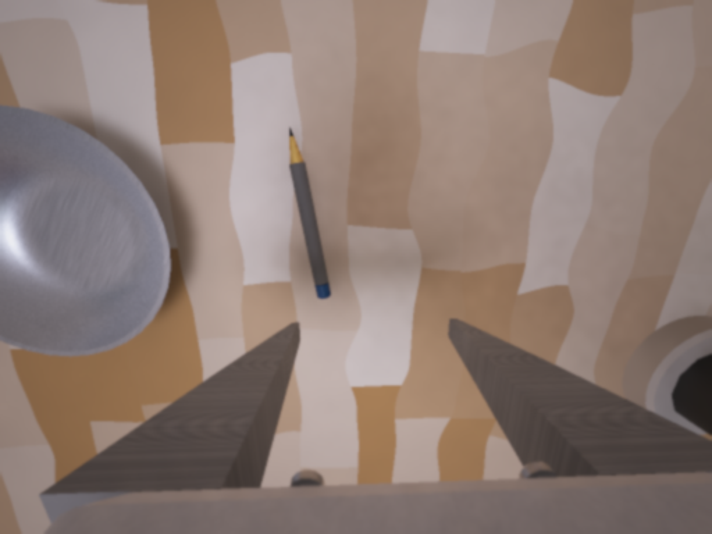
The bowl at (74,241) is to the right of the end effector, true? True or false?
Answer: False.
Describe the move, relative to the hand, that would put the fingertips at the pen. (Unit: meters)
Answer: Left: 0.035 metres, up: 0.042 metres, forward: 0.054 metres.
Going 0.04 metres along the direction the fingers point: short of the bowl still? True or false?
Answer: True.
my fingertips and pixel (609,79), less than 0.11 metres apart? True or false?
Answer: False.
